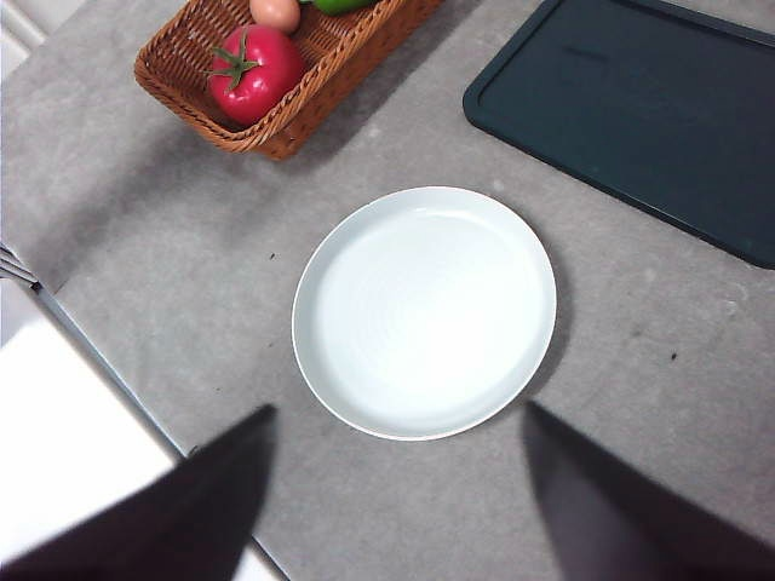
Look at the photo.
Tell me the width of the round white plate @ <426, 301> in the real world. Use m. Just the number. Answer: 0.184
